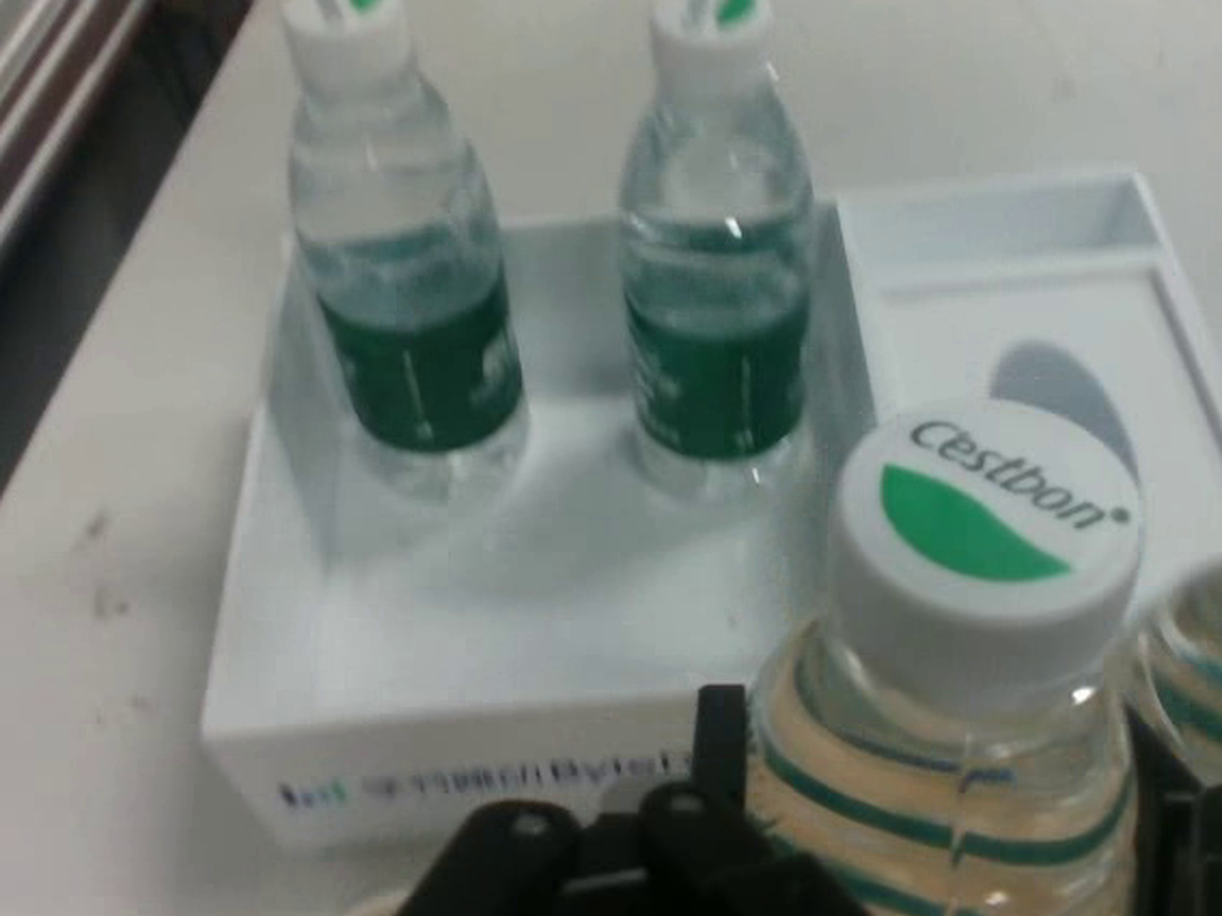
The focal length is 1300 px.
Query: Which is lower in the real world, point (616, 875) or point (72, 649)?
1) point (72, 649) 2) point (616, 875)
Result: 1) point (72, 649)
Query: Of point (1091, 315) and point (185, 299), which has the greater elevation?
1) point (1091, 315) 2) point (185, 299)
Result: 1) point (1091, 315)
